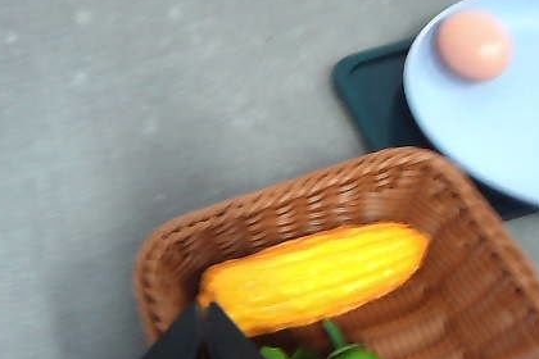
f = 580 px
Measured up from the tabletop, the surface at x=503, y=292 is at 5.2cm.
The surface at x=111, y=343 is 0.0cm above the tabletop.
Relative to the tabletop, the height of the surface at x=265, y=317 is 5.2cm.
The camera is 35.7cm above the tabletop.
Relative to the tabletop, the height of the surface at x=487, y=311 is 3.8cm.
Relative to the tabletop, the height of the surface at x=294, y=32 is 0.0cm.
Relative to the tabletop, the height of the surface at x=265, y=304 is 5.7cm.
